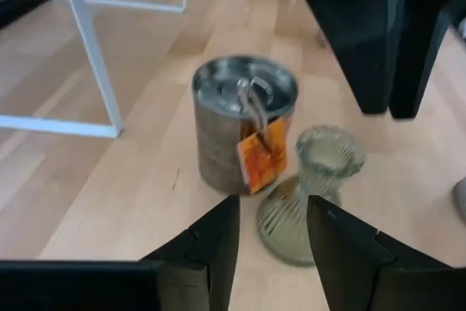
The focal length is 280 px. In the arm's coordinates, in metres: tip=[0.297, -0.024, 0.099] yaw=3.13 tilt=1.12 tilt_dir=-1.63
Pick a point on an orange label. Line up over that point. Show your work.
Orange label: pixel (262, 157)
Spot straight below the gripper: (245, 299)
Gap right in the image ≈ 0.005 m
Gap up in the image ≈ 0.070 m
Image right, in the arm's axes = (cos(yaw), sin(yaw)) = (cos(3.13), sin(3.13)) = (-1.000, 0.012)
Image up, in the arm's axes = (-sin(yaw), cos(yaw)) = (-0.012, -1.000)
Move = gap right × image right + gap up × image up = 0.005 × (-1.000, 0.012) + 0.070 × (-0.012, -1.000) = (-0.006, -0.070) m
Goal = tip + move = (0.297, -0.024) + (-0.006, -0.070) = (0.291, -0.094) m
Distance to move = √((-0.006)² + (-0.070)²) = 0.070 m
Already lined up (within 0.02 m)? 0.070 ≥ 0.02, so no
